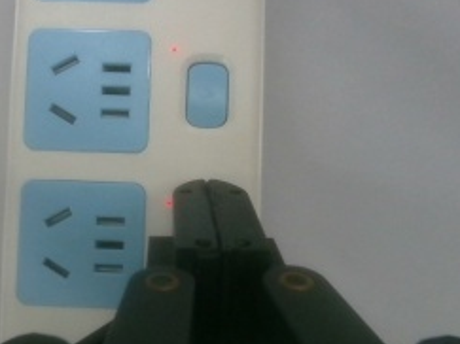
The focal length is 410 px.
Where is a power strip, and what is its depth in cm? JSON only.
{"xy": [135, 108], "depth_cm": 11.3}
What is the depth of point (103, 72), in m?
0.113
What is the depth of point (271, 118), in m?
0.142
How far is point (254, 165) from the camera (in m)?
0.112
